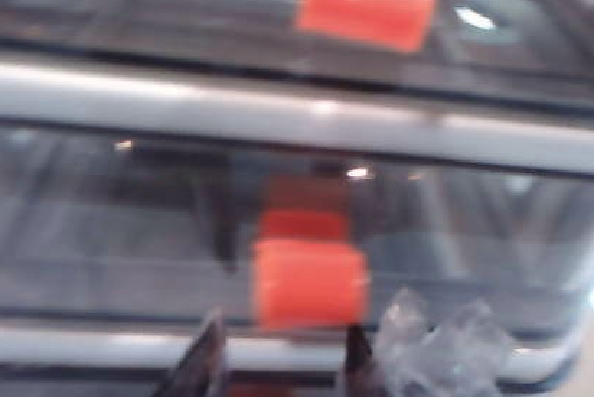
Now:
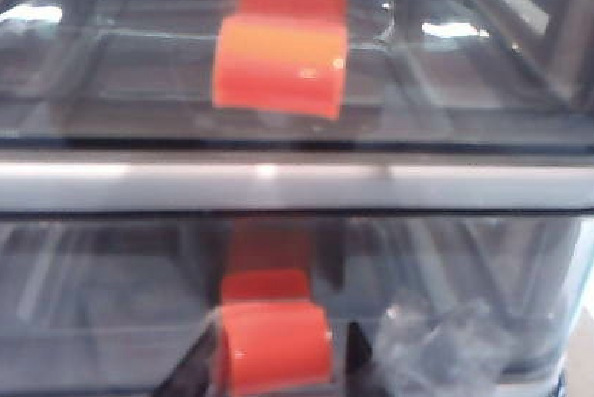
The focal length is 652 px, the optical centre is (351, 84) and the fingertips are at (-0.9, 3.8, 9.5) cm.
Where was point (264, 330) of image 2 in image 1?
[298, 267]
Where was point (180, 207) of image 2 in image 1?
[234, 134]
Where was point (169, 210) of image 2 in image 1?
[220, 136]
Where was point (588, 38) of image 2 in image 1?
out of view
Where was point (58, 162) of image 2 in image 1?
[120, 76]
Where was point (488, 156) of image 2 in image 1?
[542, 114]
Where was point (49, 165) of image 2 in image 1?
[112, 78]
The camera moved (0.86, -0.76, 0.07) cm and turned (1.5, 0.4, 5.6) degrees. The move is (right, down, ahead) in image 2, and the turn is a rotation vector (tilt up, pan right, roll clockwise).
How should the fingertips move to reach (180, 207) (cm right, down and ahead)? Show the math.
Match in image 1: (234, 134)
Lens distortion: small
Without the rotation = (234, 134) rotated by (-1.5, -0.4, -5.6) degrees = (235, 163)
Parallax in x = 235 − 180 = 55 px
Pixels from centre = 235 − 351 = -116 px
Depth = (focal length × move right − pixels from centre × move ahead) / parallax = (652 × 0.86 − (-116) × 0.07) / 55 = (560.72 − (-8.12)) / 55 = 568.84 / 55 = 10.3 cm
Right of the camera = (x − centre x) × depth / focal length = (180 − 351) × 10.3 / 652 = -2.7 cm
Down from the camera = (y − centre y) × depth / focal length = (207 − 84) × 10.3 / 652 = 1.9 cm
From the fingertips = (right, down, depth) − fingertips = (-2.7, 1.9, 10.3) − (-0.9, 3.8, 9.5) = (-1.8, -1.9, 0.8) cm
Between the fingers? no
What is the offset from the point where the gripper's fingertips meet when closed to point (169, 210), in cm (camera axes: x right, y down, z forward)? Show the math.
Match in image 1: (220, 136)
Lens distortion: small
Without the rotation = (220, 136) rotated by (-1.5, -0.4, -5.6) degrees = (221, 166)
Parallax in x = 221 − 169 = 52 px
Pixels from centre = 221 − 351 = -130 px
Depth = (focal length × move right − pixels from centre × move ahead) / parallax = (652 × 0.86 − (-130) × 0.07) / 52 = (560.72 − (-9.1)) / 52 = 569.82 / 52 = 11.0 cm
Right of the camera = (x − centre x) × depth / focal length = (169 − 351) × 11.0 / 652 = -3.1 cm
Down from the camera = (y − centre y) × depth / focal length = (210 − 84) × 11.0 / 652 = 2.1 cm
From the fingertips = (right, down, depth) − fingertips = (-3.1, 2.1, 11.0) − (-0.9, 3.8, 9.5) = (-2.2, -1.7, 1.5) cm
Between the fingers? no
